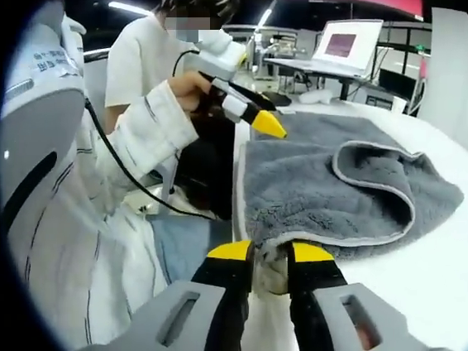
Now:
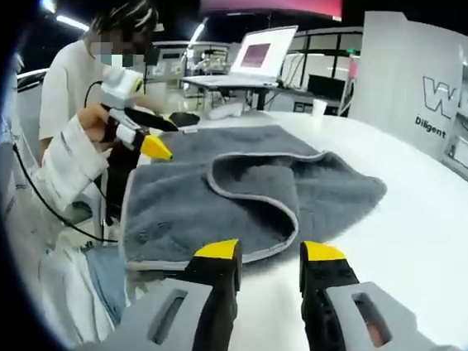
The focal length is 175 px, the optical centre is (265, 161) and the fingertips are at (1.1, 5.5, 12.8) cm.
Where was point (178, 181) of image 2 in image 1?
[301, 161]
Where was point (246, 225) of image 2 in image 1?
[370, 212]
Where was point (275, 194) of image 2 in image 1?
[399, 186]
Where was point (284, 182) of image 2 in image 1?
[402, 176]
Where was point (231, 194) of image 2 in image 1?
[356, 181]
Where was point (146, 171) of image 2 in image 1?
[261, 148]
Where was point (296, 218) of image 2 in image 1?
[414, 210]
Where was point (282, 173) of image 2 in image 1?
[398, 167]
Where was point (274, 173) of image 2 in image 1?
[393, 166]
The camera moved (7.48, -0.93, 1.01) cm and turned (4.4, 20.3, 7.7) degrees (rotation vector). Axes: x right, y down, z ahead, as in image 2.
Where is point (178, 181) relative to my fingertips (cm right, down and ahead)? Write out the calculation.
In image 1: (301, 161)
Lens distortion: too large to triangulate
Depth ≈ 18.6 cm
Right of the camera ≈ -10.2 cm
Down from the camera ≈ 2.3 cm
From the fingertips = (right, down, depth) − fingertips = (-10.2, 2.3, 18.6) − (1.1, 5.5, 12.8) = (-11.3, -3.2, 5.8) cm
Between the fingers? no
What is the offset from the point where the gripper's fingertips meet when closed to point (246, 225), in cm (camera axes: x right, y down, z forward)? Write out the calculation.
In image 1: (370, 212)
Lens distortion: too large to triangulate
Depth ≈ 16.0 cm
Right of the camera ≈ -1.8 cm
Down from the camera ≈ 6.1 cm
From the fingertips = (right, down, depth) − fingertips = (-1.8, 6.1, 16.0) − (1.1, 5.5, 12.8) = (-2.9, 0.6, 3.2) cm
Between the fingers? no
